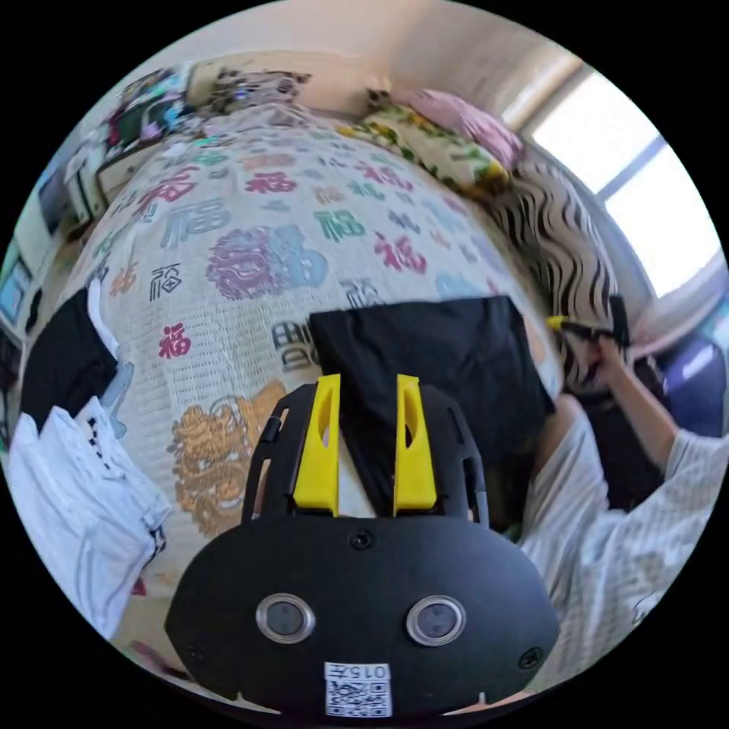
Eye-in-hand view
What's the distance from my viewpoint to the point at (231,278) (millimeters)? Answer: 291 mm.
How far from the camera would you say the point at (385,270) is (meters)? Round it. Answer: 0.41 m.
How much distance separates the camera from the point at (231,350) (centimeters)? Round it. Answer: 27 cm.
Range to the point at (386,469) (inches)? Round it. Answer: 11 in.
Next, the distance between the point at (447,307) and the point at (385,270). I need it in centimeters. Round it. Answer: 15 cm.
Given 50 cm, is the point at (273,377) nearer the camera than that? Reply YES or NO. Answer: YES.
